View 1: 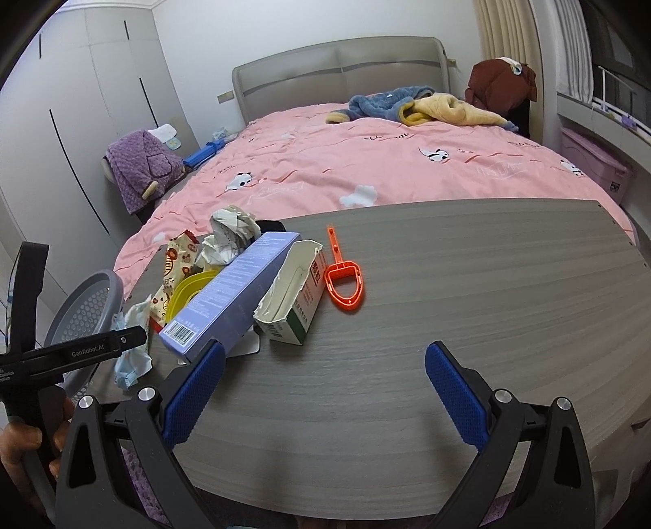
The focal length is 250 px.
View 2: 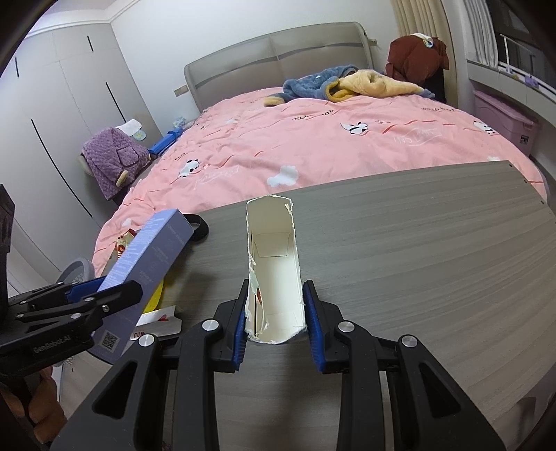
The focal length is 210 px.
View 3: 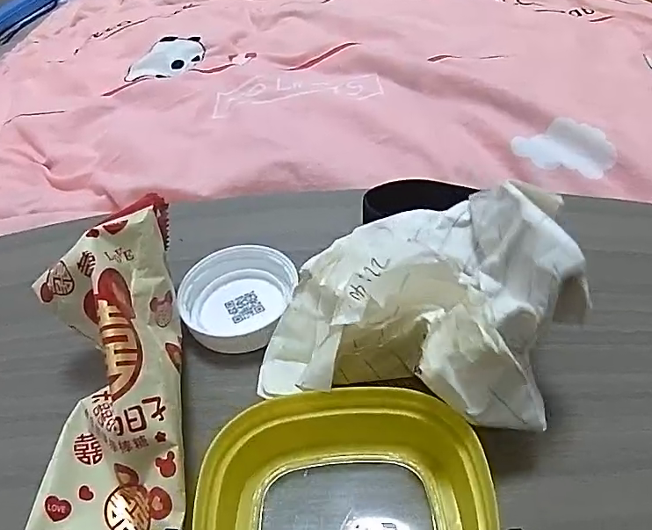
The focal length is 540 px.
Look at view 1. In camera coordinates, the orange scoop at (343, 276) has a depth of 223 millimetres.
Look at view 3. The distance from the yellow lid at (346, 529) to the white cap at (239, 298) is 90 millimetres.
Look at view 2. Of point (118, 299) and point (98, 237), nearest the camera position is point (118, 299).
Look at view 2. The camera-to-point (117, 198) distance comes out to 1158 millimetres.
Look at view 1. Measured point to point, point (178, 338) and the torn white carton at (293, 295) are 90 millimetres apart.
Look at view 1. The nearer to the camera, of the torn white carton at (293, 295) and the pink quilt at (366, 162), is the torn white carton.
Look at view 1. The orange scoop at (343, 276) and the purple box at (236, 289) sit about 94 millimetres from each other.
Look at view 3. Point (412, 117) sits 415 millimetres from the camera.
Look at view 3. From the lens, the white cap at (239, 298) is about 185 millimetres away.
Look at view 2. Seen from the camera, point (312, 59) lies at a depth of 1519 millimetres.
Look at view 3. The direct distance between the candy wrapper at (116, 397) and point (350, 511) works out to 66 millimetres.
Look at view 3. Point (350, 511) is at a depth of 123 millimetres.
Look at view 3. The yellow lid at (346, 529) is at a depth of 120 millimetres.
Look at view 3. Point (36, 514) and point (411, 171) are 314 millimetres apart.
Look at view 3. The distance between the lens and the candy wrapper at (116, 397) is 128 millimetres.
